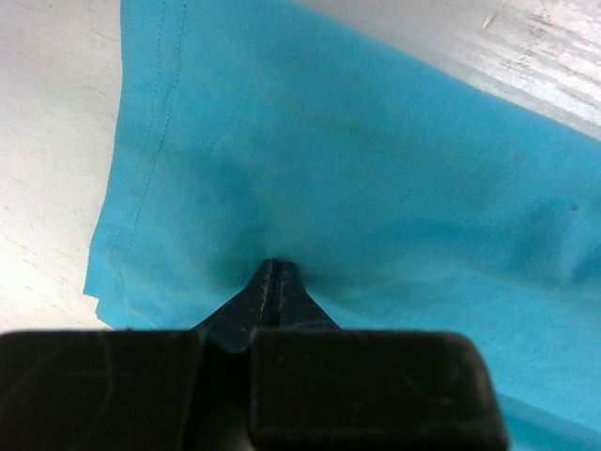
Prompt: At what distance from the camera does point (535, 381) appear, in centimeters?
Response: Approx. 13.6 cm

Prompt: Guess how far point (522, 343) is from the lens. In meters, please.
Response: Approx. 0.131 m

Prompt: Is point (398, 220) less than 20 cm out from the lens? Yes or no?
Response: Yes

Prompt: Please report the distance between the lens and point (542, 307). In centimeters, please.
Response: Approx. 12.2 cm

